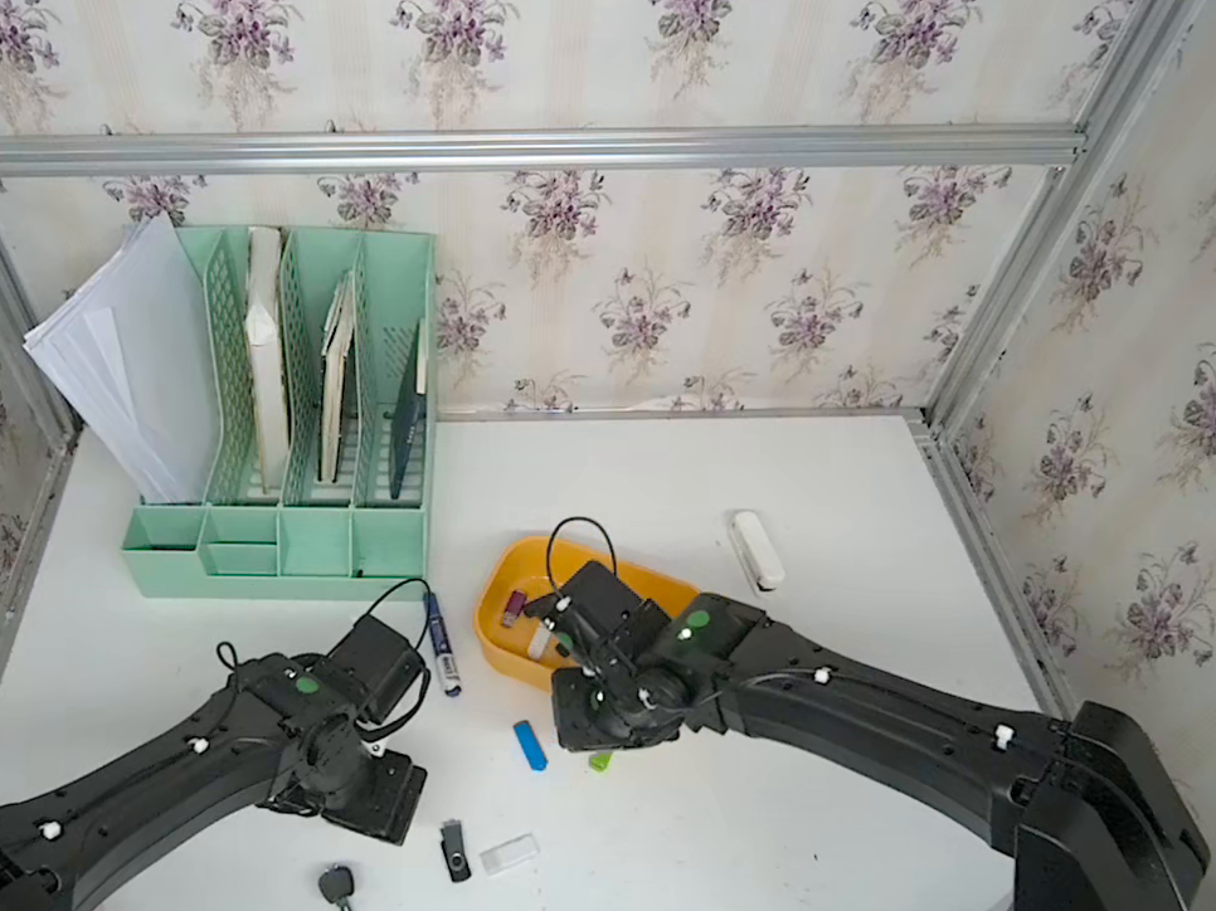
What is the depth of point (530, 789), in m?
0.91
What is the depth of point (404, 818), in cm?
75.3
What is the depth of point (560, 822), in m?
0.89
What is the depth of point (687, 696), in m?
0.59
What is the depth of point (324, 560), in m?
1.04
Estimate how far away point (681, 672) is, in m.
0.59
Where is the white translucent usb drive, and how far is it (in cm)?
(514, 849), 86.7 cm
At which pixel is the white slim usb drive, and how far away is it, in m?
(584, 833), 0.882 m
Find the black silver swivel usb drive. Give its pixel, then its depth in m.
(452, 836), 0.873 m
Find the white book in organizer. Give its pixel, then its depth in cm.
(272, 458), 107.5 cm
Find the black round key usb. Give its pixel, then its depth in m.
(335, 885), 0.815 m
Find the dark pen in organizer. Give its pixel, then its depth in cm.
(395, 477), 112.2 cm
